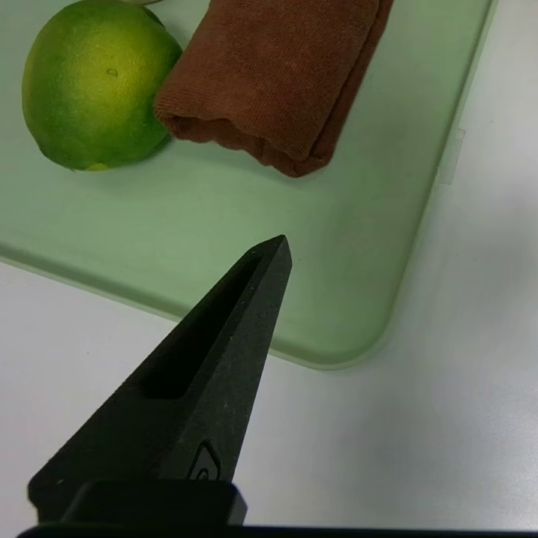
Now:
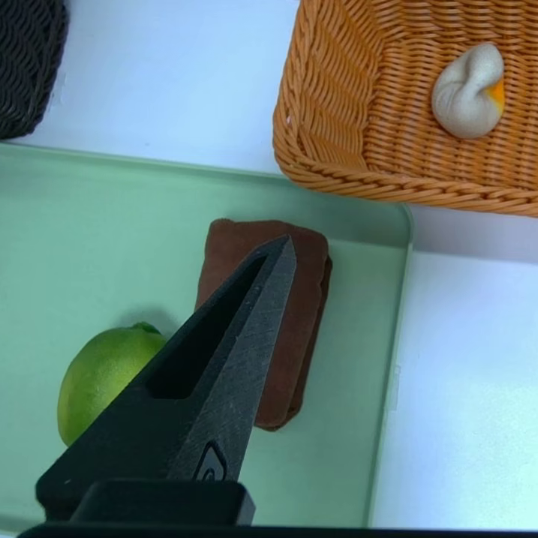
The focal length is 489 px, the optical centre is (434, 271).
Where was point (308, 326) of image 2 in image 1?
[356, 37]
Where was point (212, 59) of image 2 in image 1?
out of view
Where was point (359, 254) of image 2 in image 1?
out of view
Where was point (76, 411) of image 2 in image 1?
[44, 75]
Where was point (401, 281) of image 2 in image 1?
[485, 23]
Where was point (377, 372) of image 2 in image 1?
[434, 132]
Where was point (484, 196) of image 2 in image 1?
out of view
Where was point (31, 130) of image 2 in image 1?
out of view
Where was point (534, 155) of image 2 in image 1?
out of view
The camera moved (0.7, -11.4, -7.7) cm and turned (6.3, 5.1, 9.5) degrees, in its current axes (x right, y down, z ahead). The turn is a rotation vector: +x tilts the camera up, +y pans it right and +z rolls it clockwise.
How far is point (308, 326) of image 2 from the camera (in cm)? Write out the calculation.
Match in image 1: (356, 37)
Lens distortion: small
Corrected for the turn = (356, 37) rotated by (-6.3, -5.1, -9.5) degrees = (283, 115)
Shift in y = 115 - 326 = -211 px
Pixels from centre = 115 - 271 = -156 px
Depth = (focal length * move down - pixels from centre * move ahead) / shift = (489 * (-11.4) - (-156) * (-7.7)) / (-211) = (-5574.6 - 1201.2) / (-211) = -6775.8 / (-211) = 32.1 cm
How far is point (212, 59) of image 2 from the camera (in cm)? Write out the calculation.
Match in image 1: out of view, so can't triangulate
Depth by eye ≈ 41.3 cm
